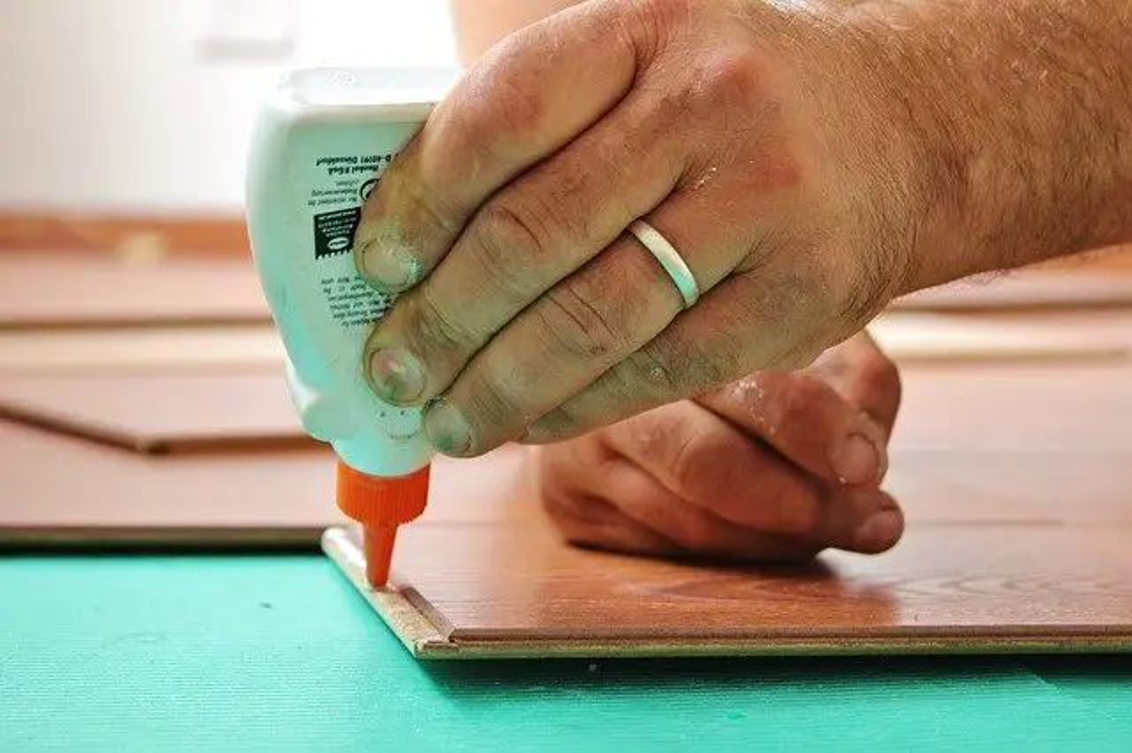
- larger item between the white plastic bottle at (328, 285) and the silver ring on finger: white plastic bottle
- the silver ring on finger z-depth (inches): 19
